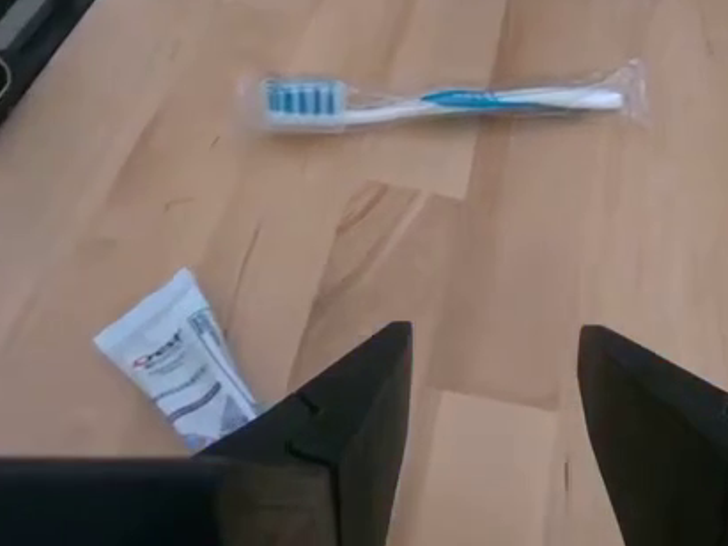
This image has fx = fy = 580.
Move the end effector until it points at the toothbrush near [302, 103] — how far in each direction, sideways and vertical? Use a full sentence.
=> The gripper is lined up with the toothbrush once it moves 7.2 centimetres left and 2.8 centimetres up.
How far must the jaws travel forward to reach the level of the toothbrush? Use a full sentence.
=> In the gripper's forward direction, the gap from the tips to the toothbrush measures 14.4 centimetres.
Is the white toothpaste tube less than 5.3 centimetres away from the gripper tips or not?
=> No.
